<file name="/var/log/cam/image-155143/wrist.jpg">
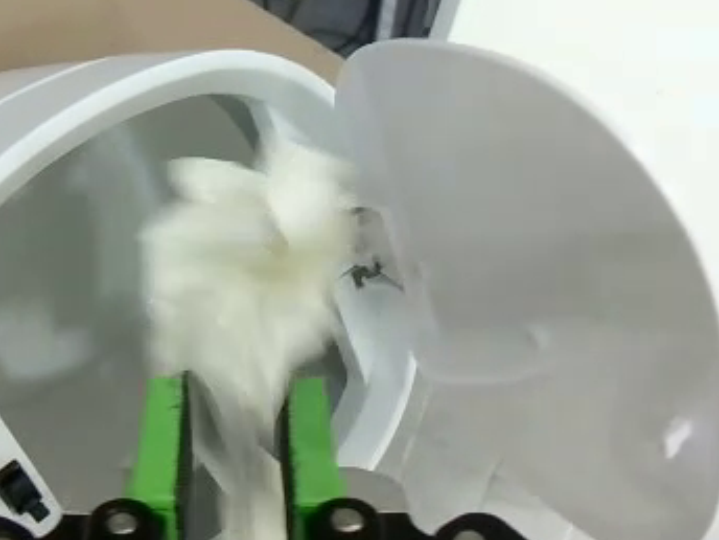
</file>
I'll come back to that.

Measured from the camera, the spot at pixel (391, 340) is 21.0 cm away.
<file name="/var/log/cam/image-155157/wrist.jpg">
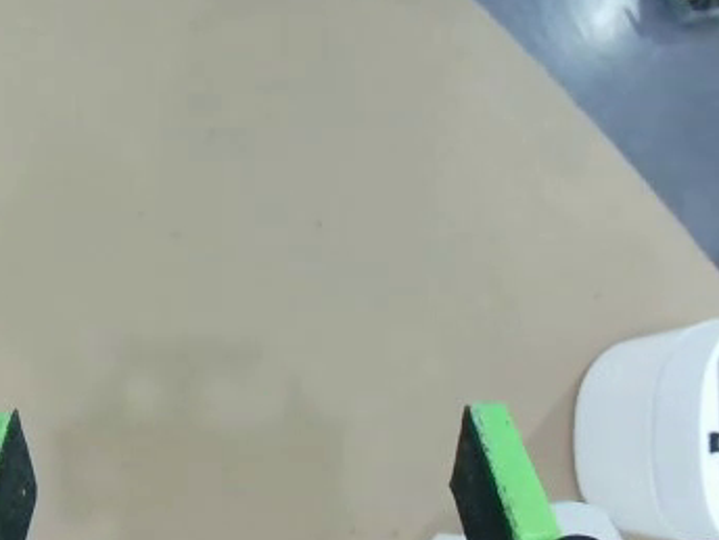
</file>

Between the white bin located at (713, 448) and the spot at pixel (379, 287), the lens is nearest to the white bin located at (713, 448).
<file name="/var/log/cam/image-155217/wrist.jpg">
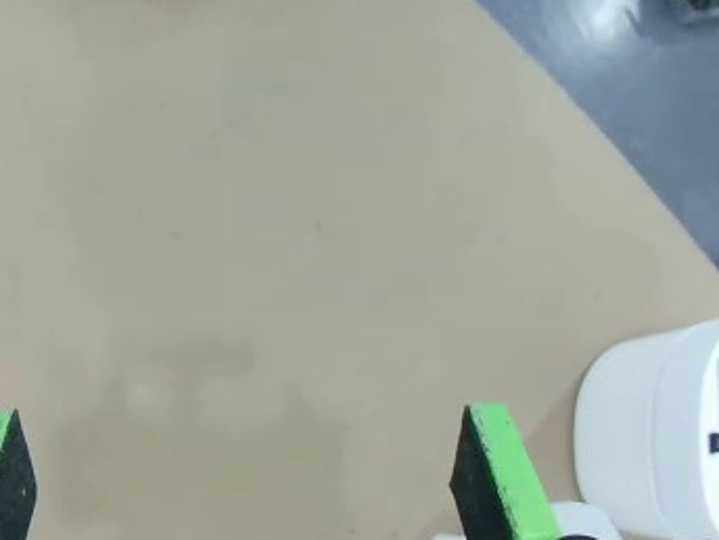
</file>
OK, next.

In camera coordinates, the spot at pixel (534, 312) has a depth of 49.7 cm.
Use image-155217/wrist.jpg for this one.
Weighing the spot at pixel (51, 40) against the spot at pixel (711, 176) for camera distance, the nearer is the spot at pixel (51, 40).
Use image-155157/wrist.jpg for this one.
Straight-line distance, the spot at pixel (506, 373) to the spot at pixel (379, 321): 9.2 cm.
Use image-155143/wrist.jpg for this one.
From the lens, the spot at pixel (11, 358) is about 26.9 cm away.
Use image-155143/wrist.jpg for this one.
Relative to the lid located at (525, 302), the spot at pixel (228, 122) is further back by 4.6 cm.
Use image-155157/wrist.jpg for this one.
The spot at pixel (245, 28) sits 48.2 cm from the camera.
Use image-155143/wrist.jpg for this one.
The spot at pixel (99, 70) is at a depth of 15.6 cm.
